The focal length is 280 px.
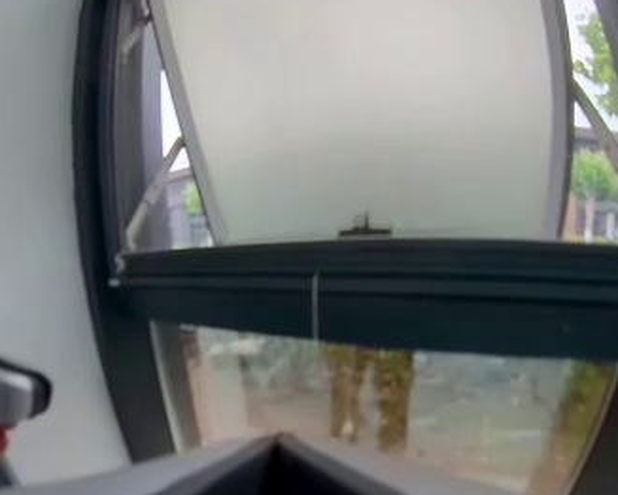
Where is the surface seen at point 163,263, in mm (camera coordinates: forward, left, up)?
(425, 235, -21)

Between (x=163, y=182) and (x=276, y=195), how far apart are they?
0.266 meters

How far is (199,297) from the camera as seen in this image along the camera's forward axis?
40.3 cm

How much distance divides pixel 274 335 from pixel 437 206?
0.429m

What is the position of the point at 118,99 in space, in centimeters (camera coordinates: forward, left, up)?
(47.5, 36.4, 31.1)

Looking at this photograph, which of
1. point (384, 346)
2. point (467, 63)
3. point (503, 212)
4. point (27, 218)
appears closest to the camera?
point (384, 346)

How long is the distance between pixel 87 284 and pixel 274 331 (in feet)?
1.303

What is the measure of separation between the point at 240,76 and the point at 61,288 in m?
0.581

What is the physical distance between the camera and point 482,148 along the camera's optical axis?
0.516 metres

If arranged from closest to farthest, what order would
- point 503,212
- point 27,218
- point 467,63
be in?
point 27,218
point 467,63
point 503,212

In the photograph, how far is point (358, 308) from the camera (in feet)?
1.065

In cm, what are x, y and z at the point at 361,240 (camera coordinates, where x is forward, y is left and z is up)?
(32.0, -5.9, 0.8)

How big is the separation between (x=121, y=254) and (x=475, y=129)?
0.701 metres

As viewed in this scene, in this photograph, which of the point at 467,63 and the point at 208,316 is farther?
the point at 467,63

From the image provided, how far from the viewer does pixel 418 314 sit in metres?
0.304

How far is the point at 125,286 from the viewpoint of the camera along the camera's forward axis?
1.495ft

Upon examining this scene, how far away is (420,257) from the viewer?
298 mm

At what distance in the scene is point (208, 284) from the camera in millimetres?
387

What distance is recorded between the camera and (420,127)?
54.1cm

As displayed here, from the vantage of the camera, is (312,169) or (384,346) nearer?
(384,346)

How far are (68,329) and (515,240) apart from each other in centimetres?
70.2

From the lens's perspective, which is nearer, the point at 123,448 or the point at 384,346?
the point at 384,346

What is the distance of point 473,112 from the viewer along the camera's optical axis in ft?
1.640
